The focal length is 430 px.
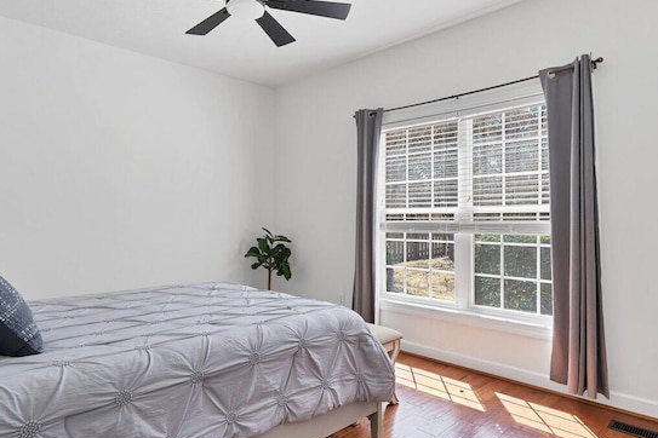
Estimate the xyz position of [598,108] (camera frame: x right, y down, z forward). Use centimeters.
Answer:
(175, -72, 274)

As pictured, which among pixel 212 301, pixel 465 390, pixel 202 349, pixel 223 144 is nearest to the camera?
pixel 202 349

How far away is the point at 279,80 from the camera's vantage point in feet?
16.6

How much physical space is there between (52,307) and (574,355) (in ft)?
10.0

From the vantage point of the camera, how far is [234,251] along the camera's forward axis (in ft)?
16.3

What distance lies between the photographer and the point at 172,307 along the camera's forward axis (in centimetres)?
229

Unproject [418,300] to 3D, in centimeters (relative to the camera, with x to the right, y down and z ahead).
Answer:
(80, 73, 382)

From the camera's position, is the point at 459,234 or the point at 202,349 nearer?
the point at 202,349

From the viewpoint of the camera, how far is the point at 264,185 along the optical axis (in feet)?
17.3

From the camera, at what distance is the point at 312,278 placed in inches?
191

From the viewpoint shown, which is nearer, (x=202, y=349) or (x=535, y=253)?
(x=202, y=349)

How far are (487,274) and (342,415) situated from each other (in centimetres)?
181

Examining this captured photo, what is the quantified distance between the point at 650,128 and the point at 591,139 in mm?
314

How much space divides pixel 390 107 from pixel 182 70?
87.5 inches

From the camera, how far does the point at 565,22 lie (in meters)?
2.91

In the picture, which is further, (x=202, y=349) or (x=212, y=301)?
(x=212, y=301)

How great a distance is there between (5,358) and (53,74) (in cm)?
312

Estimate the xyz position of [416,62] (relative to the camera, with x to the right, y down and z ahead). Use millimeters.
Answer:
(783, -1405, 3834)

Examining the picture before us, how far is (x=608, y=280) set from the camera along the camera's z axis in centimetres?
268

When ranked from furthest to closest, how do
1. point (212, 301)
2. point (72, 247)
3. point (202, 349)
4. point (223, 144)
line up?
1. point (223, 144)
2. point (72, 247)
3. point (212, 301)
4. point (202, 349)

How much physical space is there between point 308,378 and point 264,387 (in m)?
0.23

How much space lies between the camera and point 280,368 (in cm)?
185

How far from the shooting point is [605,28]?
2731mm
